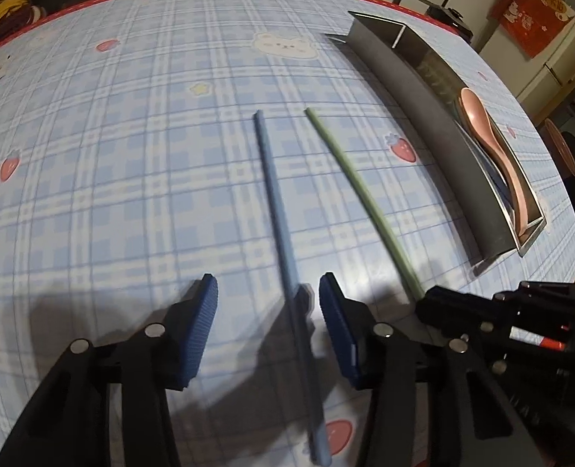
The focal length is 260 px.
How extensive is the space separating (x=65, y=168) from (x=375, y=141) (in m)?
0.230

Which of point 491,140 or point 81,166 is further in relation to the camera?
point 491,140

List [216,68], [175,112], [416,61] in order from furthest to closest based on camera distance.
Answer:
1. [416,61]
2. [216,68]
3. [175,112]

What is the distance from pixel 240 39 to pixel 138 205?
7.70 inches

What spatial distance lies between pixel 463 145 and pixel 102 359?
0.805ft

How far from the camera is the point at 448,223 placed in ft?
0.591

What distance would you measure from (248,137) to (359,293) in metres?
0.120

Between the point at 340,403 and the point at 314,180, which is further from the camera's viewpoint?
the point at 314,180

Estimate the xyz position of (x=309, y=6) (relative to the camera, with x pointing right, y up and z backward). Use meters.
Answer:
(0.039, 0.323, -0.274)

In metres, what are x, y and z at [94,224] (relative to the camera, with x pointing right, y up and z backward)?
(-0.111, 0.003, -0.123)

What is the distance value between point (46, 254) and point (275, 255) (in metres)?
0.141

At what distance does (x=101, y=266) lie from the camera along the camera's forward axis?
0.386 ft

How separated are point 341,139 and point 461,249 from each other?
5.01 inches

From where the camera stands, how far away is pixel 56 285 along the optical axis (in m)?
0.106

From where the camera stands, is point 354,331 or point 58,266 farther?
point 58,266

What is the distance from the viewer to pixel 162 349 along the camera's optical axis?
2.72 inches

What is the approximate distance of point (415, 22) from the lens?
1.194 feet

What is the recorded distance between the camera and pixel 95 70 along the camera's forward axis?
160mm

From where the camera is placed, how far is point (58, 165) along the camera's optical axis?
127 mm

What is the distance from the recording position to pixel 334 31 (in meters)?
0.251

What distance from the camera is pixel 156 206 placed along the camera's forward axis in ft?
0.446

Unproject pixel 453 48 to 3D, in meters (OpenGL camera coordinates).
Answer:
(0.352, 0.368, -0.361)

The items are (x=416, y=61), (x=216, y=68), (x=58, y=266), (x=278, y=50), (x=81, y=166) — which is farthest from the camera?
(x=416, y=61)
